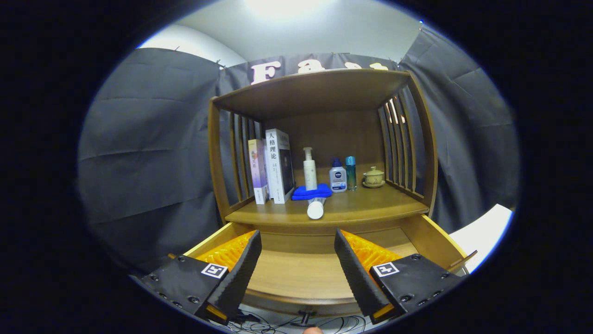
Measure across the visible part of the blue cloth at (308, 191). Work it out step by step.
Actual span: about 12.4 cm
Endpoints: (292, 194), (330, 189)
Span in the image = sqrt((330 - 292)^2 + (194 - 189)^2) = 38 px
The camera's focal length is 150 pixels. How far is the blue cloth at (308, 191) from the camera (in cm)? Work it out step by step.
Distance = focal length * actual span / span in the image = 150 * 12.4 / 38 = 48.9 cm
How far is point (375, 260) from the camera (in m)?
0.081
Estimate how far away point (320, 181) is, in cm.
63.4
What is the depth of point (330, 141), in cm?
61.2
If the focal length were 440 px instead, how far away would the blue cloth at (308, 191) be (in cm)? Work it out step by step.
Distance = focal length * actual span / span in the image = 440 * 12.4 / 38 = 143.6 cm
